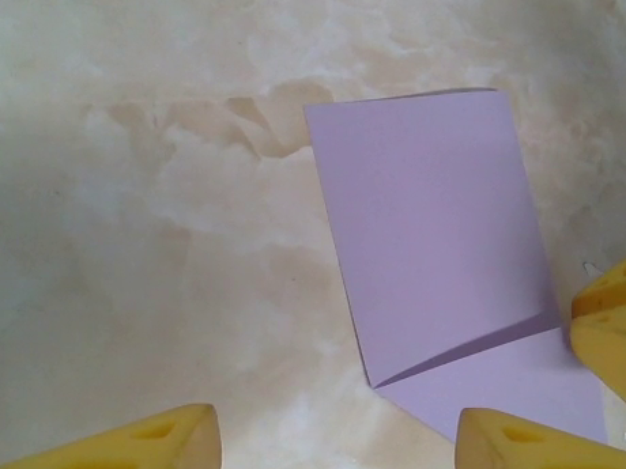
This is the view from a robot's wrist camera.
pixel (312, 50) vs pixel (3, 46), which is further away
Answer in JSON.

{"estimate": "pixel (312, 50)"}

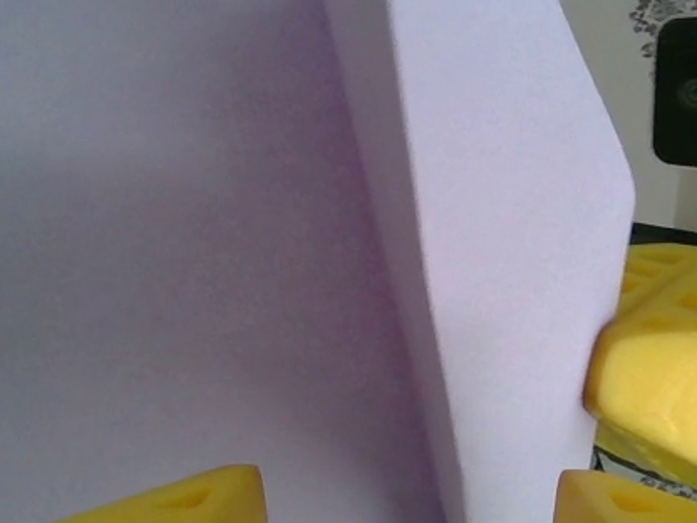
pixel (560, 416) vs pixel (542, 170), which is further away
Answer in JSON.

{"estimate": "pixel (560, 416)"}

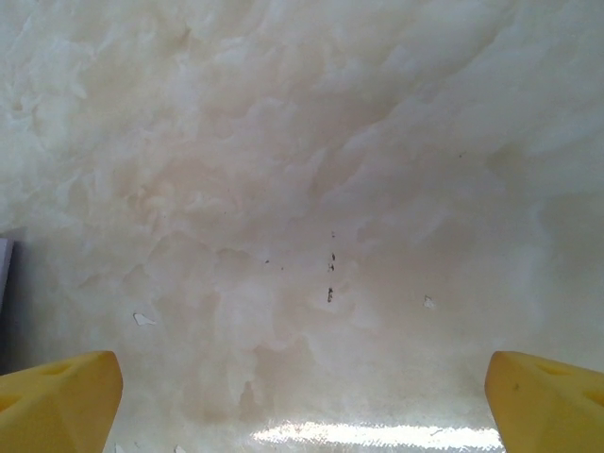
pixel (497, 397) vs pixel (353, 434), which is further away
Answer in JSON.

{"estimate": "pixel (353, 434)"}

